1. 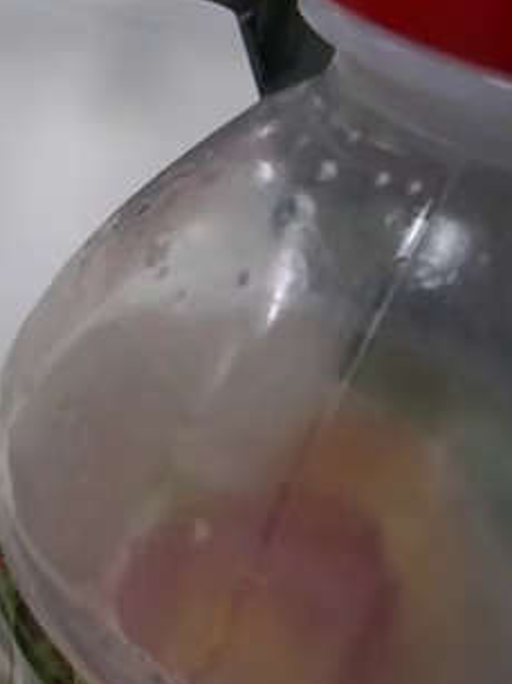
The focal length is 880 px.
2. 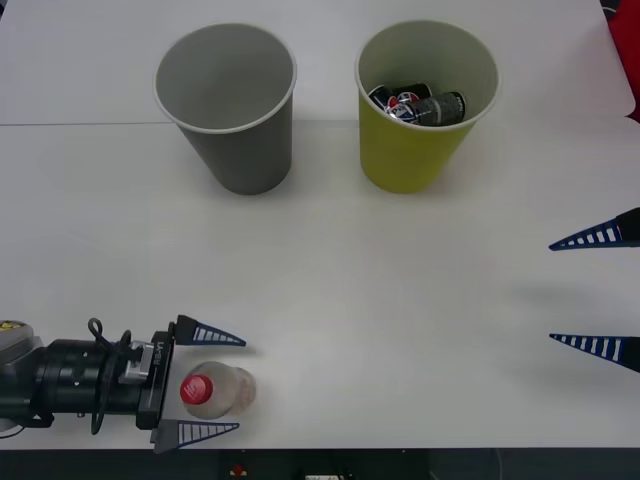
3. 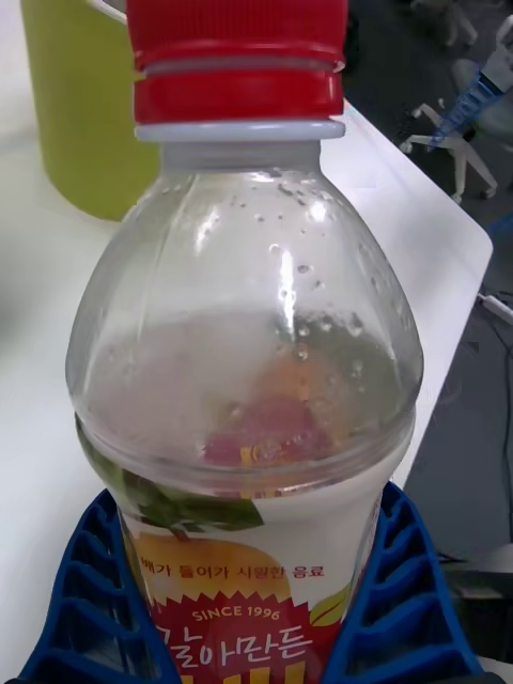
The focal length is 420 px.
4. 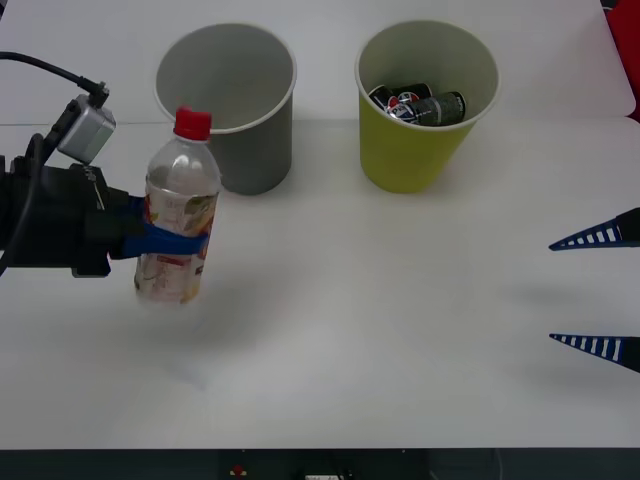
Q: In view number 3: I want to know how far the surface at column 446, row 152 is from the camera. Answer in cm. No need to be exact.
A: 229
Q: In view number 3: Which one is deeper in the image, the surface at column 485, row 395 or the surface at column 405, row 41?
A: surface at column 405, row 41
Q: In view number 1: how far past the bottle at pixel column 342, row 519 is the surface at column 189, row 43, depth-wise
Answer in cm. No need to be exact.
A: 61
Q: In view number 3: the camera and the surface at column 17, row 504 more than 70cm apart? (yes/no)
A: no
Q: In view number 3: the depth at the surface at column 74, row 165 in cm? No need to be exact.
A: 40
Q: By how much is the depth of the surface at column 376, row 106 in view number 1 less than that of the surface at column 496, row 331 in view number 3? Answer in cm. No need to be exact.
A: 202
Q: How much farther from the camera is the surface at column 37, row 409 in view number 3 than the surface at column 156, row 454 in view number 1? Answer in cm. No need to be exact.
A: 30
